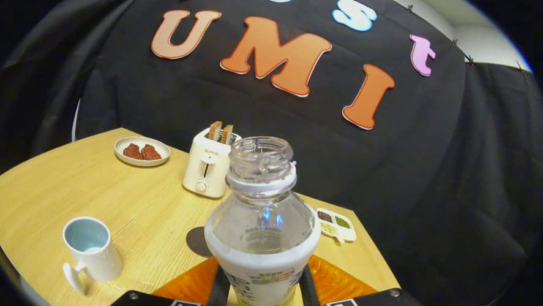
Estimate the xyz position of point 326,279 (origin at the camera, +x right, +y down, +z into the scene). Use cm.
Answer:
(3.3, 8.3, 9.2)

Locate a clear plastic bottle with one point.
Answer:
[262,237]

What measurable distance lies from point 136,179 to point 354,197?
843mm

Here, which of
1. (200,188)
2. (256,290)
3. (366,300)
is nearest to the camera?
(366,300)

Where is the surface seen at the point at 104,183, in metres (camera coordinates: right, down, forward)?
(-0.421, 0.076, 0.373)

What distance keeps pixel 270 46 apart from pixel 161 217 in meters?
0.726

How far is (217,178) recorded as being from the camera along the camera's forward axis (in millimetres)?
498

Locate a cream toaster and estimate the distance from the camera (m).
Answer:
(207, 164), 0.476 m

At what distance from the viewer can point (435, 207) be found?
26.58 inches

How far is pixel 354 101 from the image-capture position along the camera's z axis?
0.710 metres

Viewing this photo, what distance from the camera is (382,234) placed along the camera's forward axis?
2.860ft

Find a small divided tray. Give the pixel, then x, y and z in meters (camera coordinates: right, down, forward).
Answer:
(336, 225), at (0.202, 0.250, 0.557)

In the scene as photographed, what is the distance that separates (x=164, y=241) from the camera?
11.80 inches

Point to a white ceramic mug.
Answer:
[91,249]

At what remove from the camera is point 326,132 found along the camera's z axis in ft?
2.460

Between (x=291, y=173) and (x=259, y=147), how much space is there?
20 millimetres

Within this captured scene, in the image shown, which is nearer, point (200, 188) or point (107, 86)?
point (200, 188)

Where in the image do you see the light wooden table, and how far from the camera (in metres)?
(137,206), 0.356 metres

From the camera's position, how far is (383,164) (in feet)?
2.532

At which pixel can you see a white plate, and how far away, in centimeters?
(141, 151), 58.7 centimeters

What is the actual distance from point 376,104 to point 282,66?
1.312ft

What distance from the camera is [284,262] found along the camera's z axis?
7.7 centimetres
